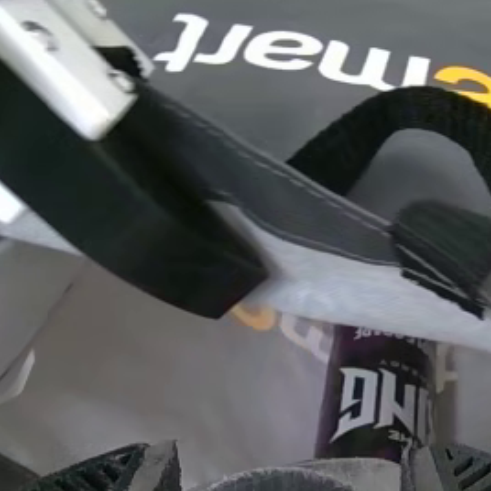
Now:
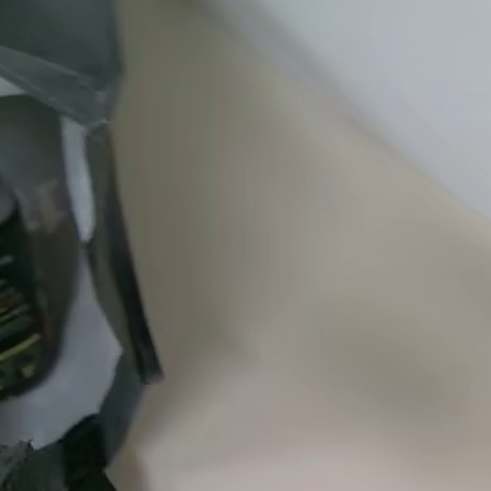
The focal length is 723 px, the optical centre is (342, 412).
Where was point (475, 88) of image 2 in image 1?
out of view
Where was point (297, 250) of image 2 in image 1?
out of view
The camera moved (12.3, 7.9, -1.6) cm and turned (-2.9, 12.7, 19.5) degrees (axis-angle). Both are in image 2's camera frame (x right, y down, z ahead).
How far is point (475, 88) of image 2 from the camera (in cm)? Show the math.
Same point in image 1: out of view, so can't triangulate
Estimated depth ≈ 41.4 cm
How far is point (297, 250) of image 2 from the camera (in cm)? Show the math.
Same point in image 1: out of view, so can't triangulate
Estimated depth ≈ 45.9 cm
